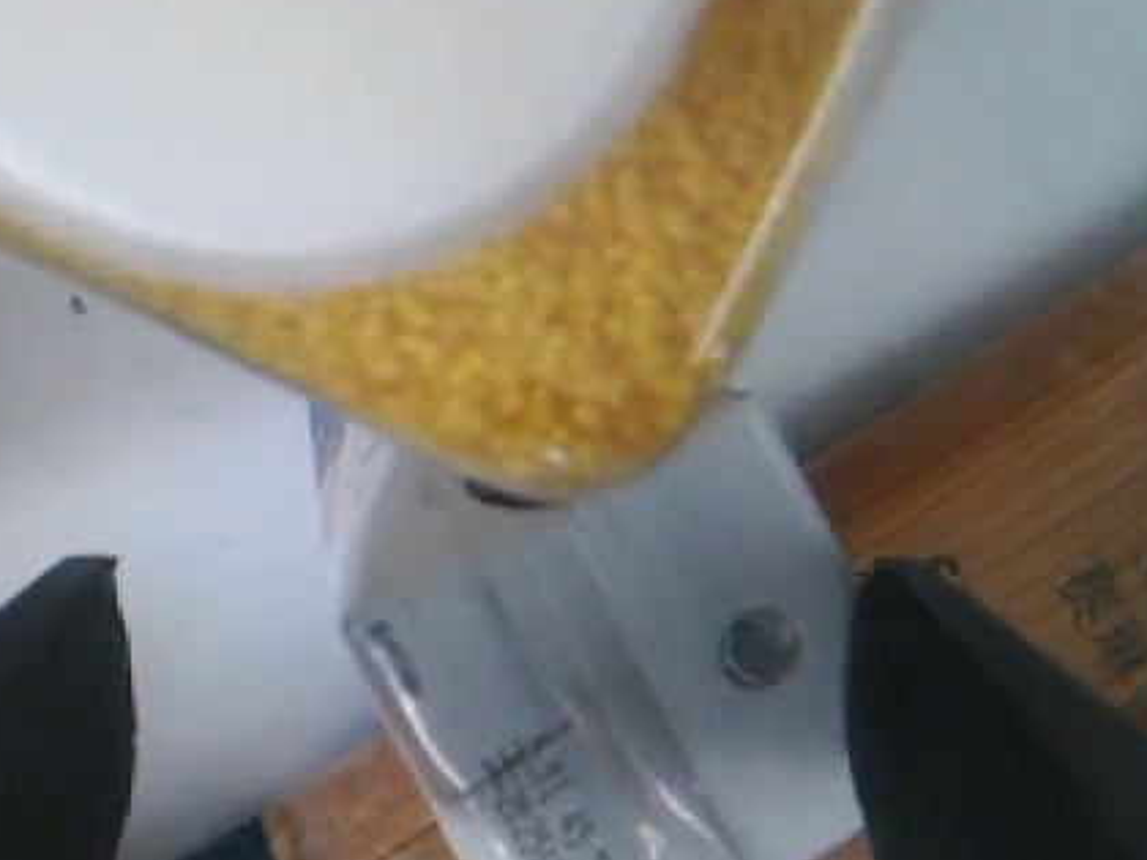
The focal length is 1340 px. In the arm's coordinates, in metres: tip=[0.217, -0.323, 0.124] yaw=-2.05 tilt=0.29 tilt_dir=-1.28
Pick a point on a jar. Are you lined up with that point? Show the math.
Jar: at (550, 356)
Going straight down, the gripper lands at: (495, 655)
Error right in the image ≈ -0.005 m (as if seen from straight overhead; perspective puts the point's pixel right of the landing spot)
Error up in the image ≈ 0.033 m
Image right, in the arm's axes = (cos(yaw), sin(yaw)) = (cos(-2.05), sin(-2.05)) = (-0.461, -0.887)
Image up, in the arm's axes = (-sin(yaw), cos(yaw)) = (0.887, -0.461)
Move = error right · image right + error up · image up = -0.005 · (-0.461, -0.887) + 0.033 · (0.887, -0.461) = (0.032, -0.011) m
Goal = tip + move = (0.217, -0.323) + (0.032, -0.011) = (0.249, -0.334) m
Length of the move = √(0.032² + (-0.011)²) = 0.034 m
Lined up (within 0.02 m)? 0.034 ≥ 0.02, so no
